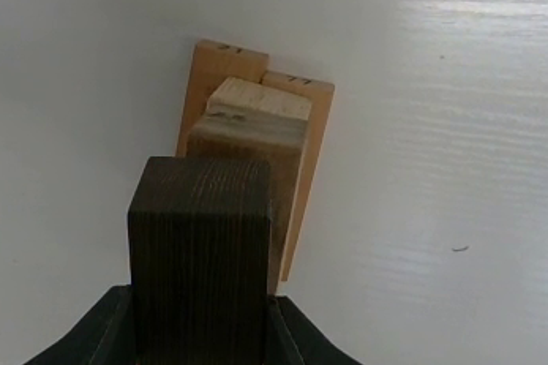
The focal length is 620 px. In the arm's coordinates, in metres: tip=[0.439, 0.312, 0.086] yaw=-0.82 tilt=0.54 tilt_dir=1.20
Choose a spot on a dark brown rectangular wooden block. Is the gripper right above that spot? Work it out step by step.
Dark brown rectangular wooden block: pixel (199, 222)
Spot straight below the gripper: (197, 303)
Gap right in the picture: about 0.005 m
Gap up in the picture: about 0.028 m
Picture right, in the arm's axes = (cos(yaw), sin(yaw)) = (cos(-0.82), sin(-0.82)) = (0.682, -0.731)
Picture up, in the arm's axes = (-sin(yaw), cos(yaw)) = (0.731, 0.682)
Move = gap right * picture right + gap up * picture up = 0.005 * (0.682, -0.731) + 0.028 * (0.731, 0.682) = (0.024, 0.015) m
Target = tip + move = (0.439, 0.312) + (0.024, 0.015) = (0.463, 0.327) m
Length of the move = sqrt(0.024^2 + 0.015^2) = 0.028 m
Lined up (within 0.02 m)? 0.028 >= 0.02, so no
